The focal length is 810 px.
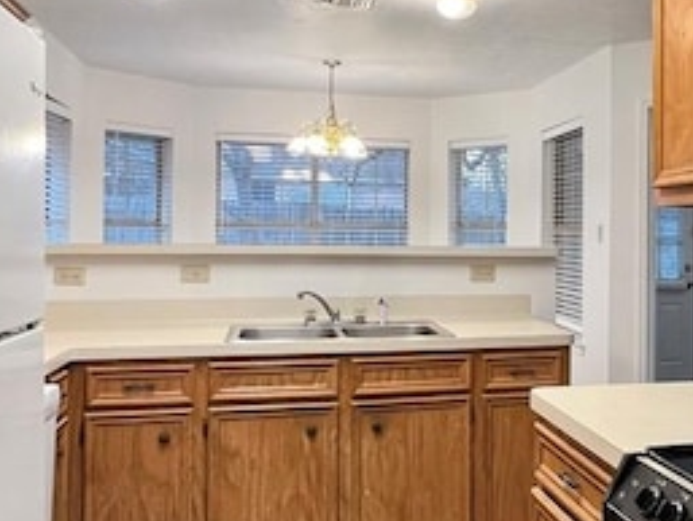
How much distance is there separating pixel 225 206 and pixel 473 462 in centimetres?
380

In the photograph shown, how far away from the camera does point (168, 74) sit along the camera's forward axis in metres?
5.83

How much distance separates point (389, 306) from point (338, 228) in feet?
9.59

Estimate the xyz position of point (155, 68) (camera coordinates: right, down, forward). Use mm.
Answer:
(-1181, -1245, 5668)

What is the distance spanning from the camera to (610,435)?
151cm

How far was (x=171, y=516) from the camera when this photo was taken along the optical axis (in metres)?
3.08

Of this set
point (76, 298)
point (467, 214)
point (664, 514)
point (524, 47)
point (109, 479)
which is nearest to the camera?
point (664, 514)

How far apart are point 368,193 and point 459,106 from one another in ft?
3.33

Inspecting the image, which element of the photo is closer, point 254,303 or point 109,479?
point 109,479

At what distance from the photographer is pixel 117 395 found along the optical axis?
3.05 metres

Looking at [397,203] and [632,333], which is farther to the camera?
[397,203]

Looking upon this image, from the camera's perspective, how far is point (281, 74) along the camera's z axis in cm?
565

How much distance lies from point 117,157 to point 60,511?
135 inches

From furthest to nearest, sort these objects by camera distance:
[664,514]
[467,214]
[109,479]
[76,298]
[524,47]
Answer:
[467,214], [524,47], [76,298], [109,479], [664,514]

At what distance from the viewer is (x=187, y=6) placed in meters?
4.02

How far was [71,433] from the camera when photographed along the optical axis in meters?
2.99

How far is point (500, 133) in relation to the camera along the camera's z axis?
19.9 ft

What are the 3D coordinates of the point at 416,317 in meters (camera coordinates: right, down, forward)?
(0.35, 0.26, 3.79)

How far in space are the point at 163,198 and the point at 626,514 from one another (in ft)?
17.5

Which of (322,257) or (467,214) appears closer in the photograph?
(322,257)

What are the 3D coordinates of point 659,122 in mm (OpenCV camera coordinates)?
(800, -353, 1962)

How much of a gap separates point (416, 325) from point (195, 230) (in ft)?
10.00

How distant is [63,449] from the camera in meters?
2.94
